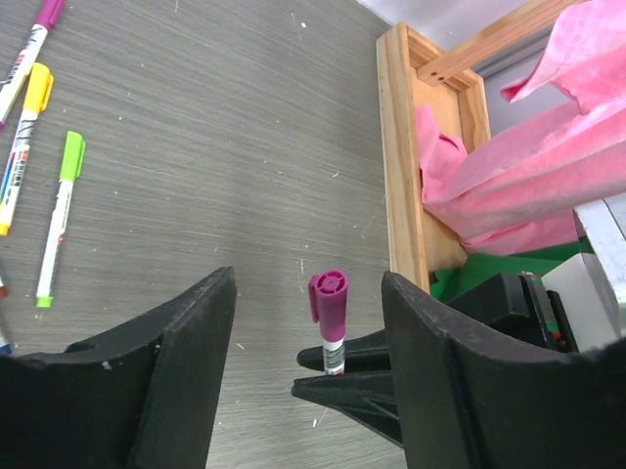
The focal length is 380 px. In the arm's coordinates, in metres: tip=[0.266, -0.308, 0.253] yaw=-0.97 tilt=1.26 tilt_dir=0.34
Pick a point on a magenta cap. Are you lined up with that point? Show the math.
Magenta cap: pixel (327, 287)
Where the gripper would land if lowered vertically: (307, 279)
Offset right in the picture ≈ -0.001 m
Offset up in the picture ≈ -0.005 m
Picture right, in the arm's axes = (cos(yaw), sin(yaw)) = (cos(-0.97), sin(-0.97)) = (0.565, -0.825)
Picture up, in the arm's axes = (-sin(yaw), cos(yaw)) = (0.825, 0.565)
Move = offset right × picture right + offset up × picture up = -0.001 × (0.565, -0.825) + (-0.005) × (0.825, 0.565) = (-0.005, -0.002) m
Target = tip + move = (0.266, -0.308) + (-0.005, -0.002) = (0.261, -0.310) m
Distance to move = √((-0.005)² + (-0.002)²) = 0.005 m
Lined up (within 0.02 m)? 0.005 < 0.02, so yes
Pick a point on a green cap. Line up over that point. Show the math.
Green cap: pixel (74, 144)
Where the gripper would land if lowered vertically: (307, 279)
Offset right in the picture ≈ -0.066 m
Offset up in the picture ≈ 0.131 m
Picture right, in the arm's axes = (cos(yaw), sin(yaw)) = (cos(-0.97), sin(-0.97)) = (0.565, -0.825)
Picture up, in the arm's axes = (-sin(yaw), cos(yaw)) = (0.825, 0.565)
Move = offset right × picture right + offset up × picture up = -0.066 × (0.565, -0.825) + 0.131 × (0.825, 0.565) = (0.071, 0.128) m
Target = tip + move = (0.266, -0.308) + (0.071, 0.128) = (0.337, -0.180) m
Distance to move = √(0.071² + 0.128²) = 0.146 m
Lined up before the move (within 0.02 m)? 0.146 ≥ 0.02, so no
